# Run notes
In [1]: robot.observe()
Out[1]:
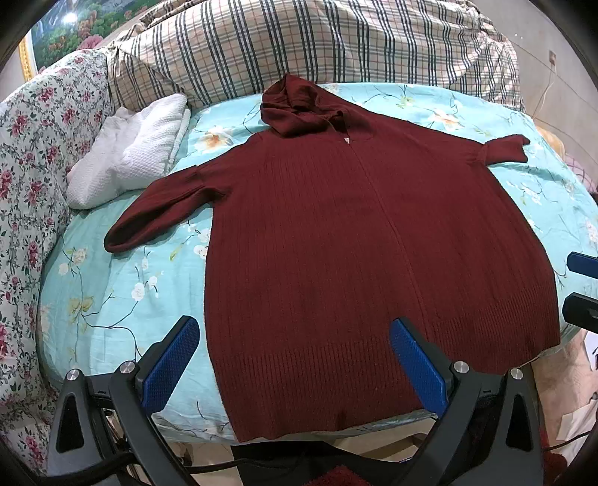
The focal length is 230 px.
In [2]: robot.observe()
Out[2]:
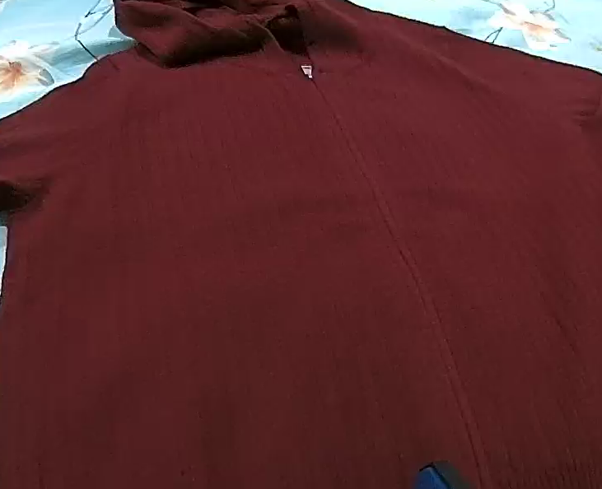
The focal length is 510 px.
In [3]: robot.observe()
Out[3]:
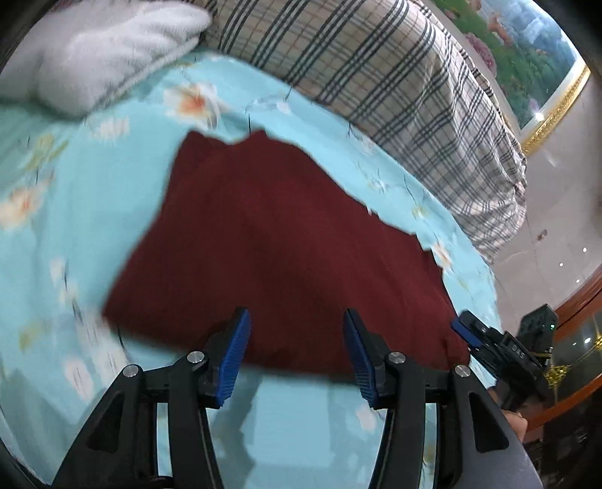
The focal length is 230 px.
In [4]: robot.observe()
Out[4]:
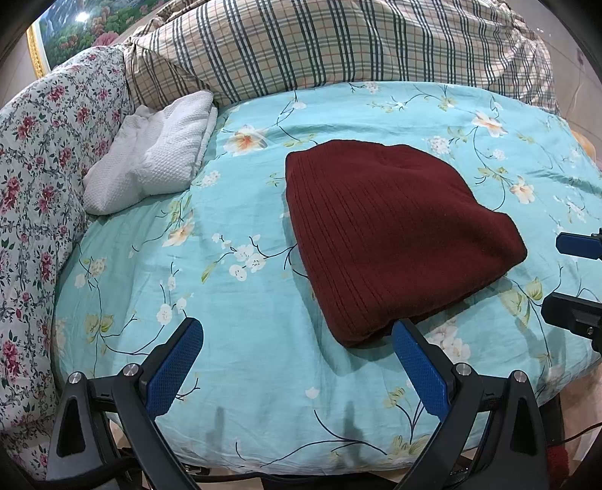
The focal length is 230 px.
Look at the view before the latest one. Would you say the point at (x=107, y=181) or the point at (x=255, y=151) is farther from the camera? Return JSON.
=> {"estimate": "point at (x=255, y=151)"}
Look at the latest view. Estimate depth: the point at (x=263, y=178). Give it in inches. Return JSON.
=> {"estimate_in": 14.5}
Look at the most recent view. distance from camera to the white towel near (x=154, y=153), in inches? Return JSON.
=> {"estimate_in": 14.5}
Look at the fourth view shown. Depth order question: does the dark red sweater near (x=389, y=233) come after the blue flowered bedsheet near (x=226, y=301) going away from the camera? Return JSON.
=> {"estimate": false}
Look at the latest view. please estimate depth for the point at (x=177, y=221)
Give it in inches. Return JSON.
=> {"estimate_in": 13.5}
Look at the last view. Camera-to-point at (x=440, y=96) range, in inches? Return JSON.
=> {"estimate_in": 17.2}
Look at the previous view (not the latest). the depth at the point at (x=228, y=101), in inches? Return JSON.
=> {"estimate_in": 11.0}
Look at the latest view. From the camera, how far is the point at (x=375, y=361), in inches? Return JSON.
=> {"estimate_in": 7.0}
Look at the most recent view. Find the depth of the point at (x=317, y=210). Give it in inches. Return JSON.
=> {"estimate_in": 8.5}
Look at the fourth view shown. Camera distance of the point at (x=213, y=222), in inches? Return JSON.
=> {"estimate_in": 12.5}
